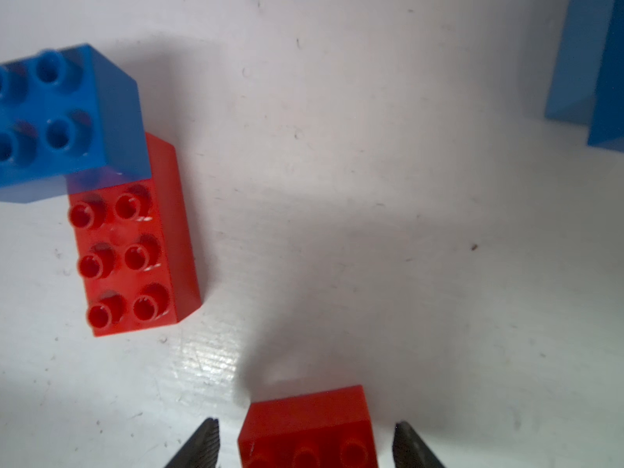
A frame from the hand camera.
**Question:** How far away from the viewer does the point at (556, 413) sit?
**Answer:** Approximately 11.0 cm

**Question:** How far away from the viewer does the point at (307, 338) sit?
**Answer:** Approximately 10.7 cm

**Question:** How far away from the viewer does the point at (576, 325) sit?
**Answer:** Approximately 10.3 cm

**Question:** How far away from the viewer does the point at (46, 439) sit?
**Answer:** Approximately 12.0 cm

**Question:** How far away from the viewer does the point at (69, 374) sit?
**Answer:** Approximately 11.3 cm

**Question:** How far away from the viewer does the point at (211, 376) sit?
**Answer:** Approximately 11.2 cm

